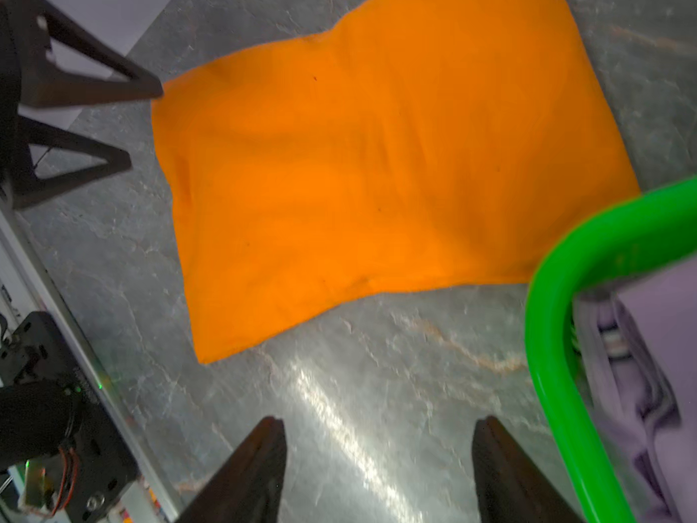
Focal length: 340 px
Find the green basket and give the pixel. Don't guess: give "not visible" if it isn't shown. (564, 370)
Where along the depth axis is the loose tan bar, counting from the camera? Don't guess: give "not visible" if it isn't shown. not visible
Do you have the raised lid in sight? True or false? False
Depth estimate for the point at (609, 394), please. 15.3 cm
